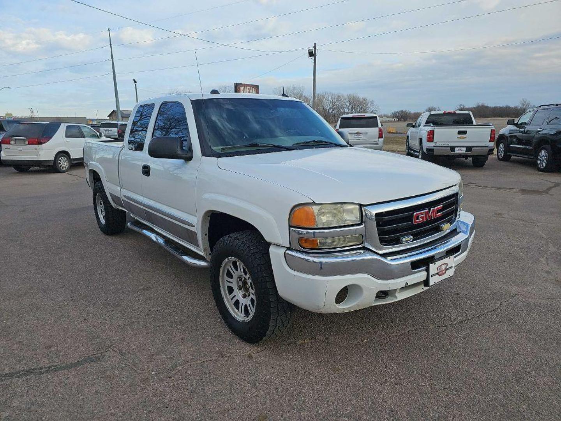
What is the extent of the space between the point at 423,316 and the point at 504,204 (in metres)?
5.45

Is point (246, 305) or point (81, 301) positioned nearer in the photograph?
point (246, 305)

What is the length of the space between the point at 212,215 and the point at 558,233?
16.8 ft

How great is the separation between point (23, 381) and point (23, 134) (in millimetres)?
13413

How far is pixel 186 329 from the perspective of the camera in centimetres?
327

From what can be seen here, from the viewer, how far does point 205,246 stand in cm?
348

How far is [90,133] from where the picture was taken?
1547cm

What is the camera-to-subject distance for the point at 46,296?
155 inches

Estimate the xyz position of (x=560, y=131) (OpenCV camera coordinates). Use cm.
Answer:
(760, -213, 1089)

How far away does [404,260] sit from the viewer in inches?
103

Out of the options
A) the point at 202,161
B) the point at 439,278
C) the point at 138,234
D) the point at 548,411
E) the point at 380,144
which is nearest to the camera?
the point at 548,411

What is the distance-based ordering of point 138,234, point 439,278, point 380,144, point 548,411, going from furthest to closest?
1. point 380,144
2. point 138,234
3. point 439,278
4. point 548,411

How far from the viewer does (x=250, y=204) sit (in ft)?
9.11

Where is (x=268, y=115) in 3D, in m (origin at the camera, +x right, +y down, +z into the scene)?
(-0.12, -0.93, 3.92)

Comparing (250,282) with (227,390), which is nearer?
(227,390)

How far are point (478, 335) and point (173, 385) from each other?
90.4 inches

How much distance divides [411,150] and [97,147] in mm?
12298

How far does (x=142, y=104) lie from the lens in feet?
15.8

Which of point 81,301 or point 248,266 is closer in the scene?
point 248,266

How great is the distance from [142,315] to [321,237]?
1.96 m

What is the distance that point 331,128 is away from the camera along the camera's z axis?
4.44 metres

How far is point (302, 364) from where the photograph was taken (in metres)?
2.79

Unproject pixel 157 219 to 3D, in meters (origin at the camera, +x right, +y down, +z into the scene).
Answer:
(-1.30, 0.10, 4.25)
